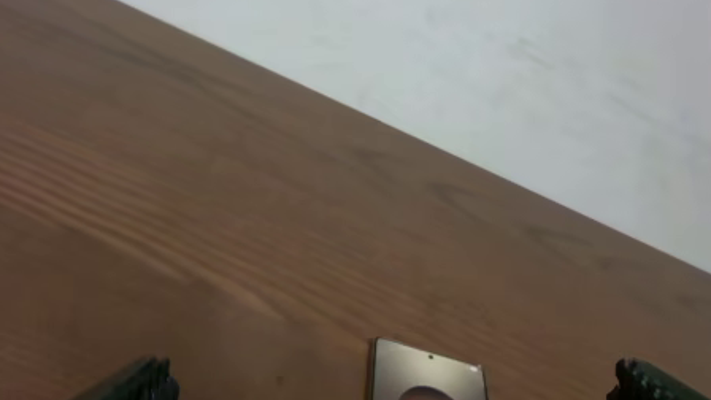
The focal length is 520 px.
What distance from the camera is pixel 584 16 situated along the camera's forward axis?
50.9cm

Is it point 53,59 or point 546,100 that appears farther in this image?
point 546,100

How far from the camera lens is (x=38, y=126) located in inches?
15.03

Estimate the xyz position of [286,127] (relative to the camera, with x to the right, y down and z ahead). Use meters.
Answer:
(-0.065, -0.070, 0.511)

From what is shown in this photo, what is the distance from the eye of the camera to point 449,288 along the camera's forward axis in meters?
0.400

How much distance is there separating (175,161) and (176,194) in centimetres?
4.1

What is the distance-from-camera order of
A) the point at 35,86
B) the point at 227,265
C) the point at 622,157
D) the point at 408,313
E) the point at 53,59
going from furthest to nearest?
the point at 622,157 → the point at 53,59 → the point at 35,86 → the point at 408,313 → the point at 227,265

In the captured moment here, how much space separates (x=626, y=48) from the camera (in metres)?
0.515

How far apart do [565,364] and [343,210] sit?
213 millimetres

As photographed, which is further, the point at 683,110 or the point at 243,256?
the point at 683,110

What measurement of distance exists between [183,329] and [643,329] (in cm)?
40.2

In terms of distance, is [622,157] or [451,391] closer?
[451,391]

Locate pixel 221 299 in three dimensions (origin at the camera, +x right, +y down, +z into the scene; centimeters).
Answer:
(-7.8, 5.9, 31.4)

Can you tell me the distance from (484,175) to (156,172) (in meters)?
0.361

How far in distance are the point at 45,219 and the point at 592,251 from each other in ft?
1.638

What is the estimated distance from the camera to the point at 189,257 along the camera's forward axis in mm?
331

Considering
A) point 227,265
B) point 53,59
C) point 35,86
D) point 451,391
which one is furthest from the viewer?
point 53,59

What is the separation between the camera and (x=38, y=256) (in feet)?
0.965

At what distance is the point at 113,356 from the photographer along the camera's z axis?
262mm

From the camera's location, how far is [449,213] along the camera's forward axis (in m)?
0.495

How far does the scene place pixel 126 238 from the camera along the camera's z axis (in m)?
0.326

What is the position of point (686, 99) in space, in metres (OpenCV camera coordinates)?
(0.361, -0.110, 0.528)

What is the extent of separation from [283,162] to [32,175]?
18.3 cm
